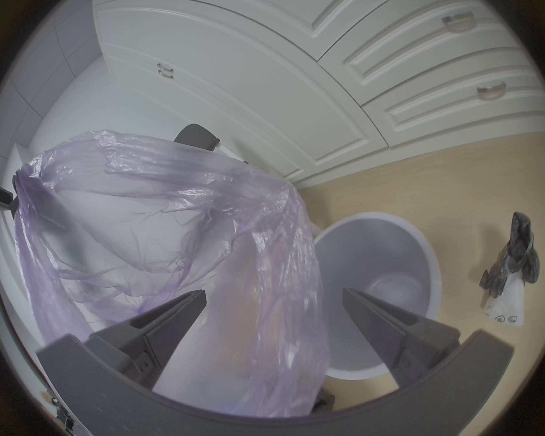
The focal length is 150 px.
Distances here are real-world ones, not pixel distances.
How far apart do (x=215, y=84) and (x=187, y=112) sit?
374 millimetres

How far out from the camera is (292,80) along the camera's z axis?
36.9cm

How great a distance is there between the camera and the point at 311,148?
62.5cm

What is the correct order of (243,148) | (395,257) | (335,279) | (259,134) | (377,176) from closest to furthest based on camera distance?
(395,257) → (335,279) → (377,176) → (259,134) → (243,148)

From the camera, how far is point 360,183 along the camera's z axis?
57.6 cm

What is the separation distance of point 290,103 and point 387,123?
0.334 meters

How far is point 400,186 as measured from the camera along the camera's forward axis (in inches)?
15.82

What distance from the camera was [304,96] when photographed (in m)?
0.409

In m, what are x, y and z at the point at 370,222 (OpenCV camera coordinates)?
(0.152, 0.007, 0.206)

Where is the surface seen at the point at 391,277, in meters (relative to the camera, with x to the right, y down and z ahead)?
(0.288, 0.144, 0.288)

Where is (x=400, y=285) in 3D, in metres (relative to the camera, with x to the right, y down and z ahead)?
(0.300, 0.158, 0.265)

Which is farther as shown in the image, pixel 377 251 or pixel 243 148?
pixel 243 148

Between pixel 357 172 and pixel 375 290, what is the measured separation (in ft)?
1.718

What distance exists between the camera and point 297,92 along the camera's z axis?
0.405 meters

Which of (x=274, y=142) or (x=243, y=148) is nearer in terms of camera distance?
(x=274, y=142)

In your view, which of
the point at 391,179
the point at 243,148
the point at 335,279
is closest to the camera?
the point at 335,279

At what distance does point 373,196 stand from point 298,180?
511mm

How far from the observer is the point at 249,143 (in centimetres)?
79.6

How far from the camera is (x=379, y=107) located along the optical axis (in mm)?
315

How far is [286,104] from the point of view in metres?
0.468

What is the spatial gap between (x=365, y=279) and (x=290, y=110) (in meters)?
0.602

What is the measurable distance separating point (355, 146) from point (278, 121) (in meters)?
0.326

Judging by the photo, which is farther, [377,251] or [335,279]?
[335,279]
